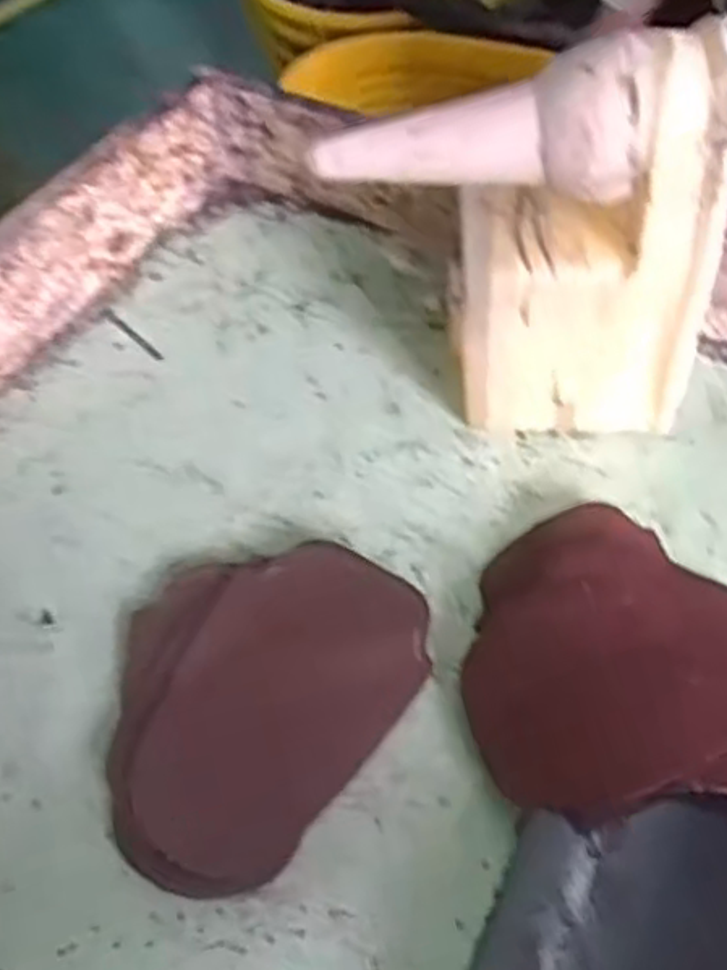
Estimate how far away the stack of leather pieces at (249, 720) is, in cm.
42.6
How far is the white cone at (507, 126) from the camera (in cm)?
43.2
